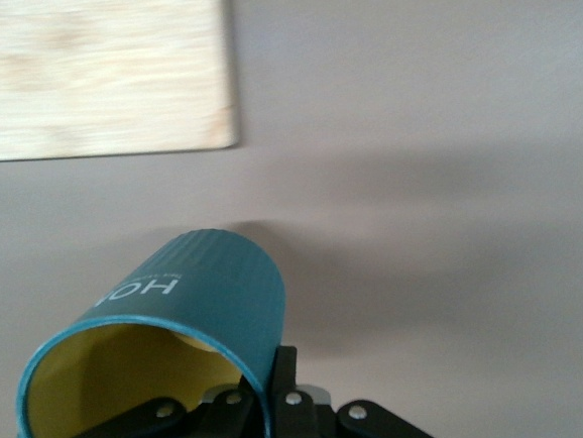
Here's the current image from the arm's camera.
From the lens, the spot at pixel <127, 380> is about 0.172m away.
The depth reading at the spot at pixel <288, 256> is 0.250m.
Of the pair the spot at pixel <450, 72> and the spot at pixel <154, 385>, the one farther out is the spot at pixel <450, 72>.
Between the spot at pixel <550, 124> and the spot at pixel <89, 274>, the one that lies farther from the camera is the spot at pixel <89, 274>.
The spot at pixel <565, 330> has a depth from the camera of 0.250m.
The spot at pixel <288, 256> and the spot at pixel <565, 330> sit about 0.190m from each other.
